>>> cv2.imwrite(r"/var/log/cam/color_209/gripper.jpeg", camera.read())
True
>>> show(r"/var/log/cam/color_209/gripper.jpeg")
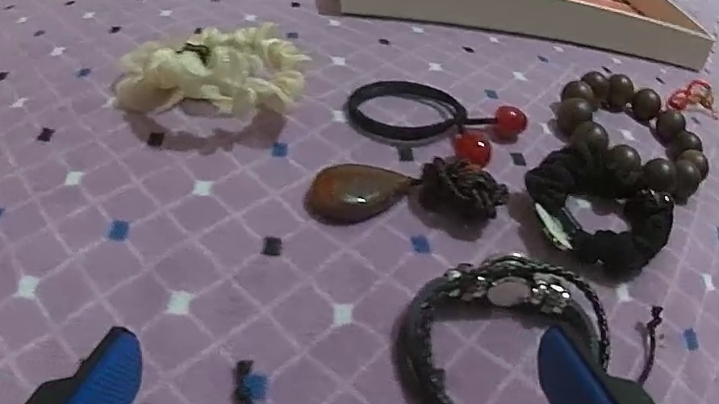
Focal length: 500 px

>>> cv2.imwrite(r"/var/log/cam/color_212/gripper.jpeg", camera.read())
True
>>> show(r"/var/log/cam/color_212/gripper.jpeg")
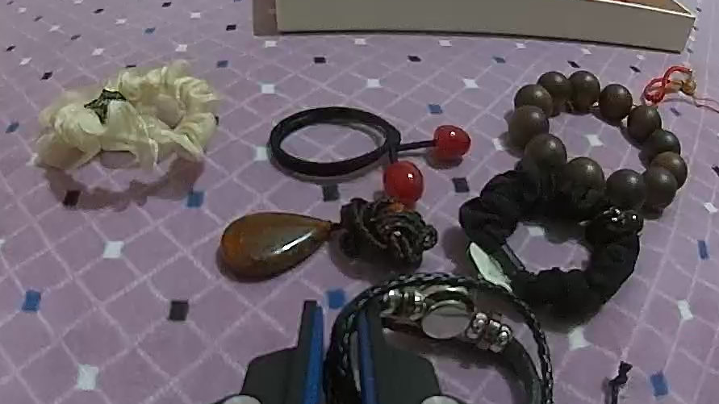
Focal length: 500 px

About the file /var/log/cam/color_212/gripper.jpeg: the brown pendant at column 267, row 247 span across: 2.3 centimetres.
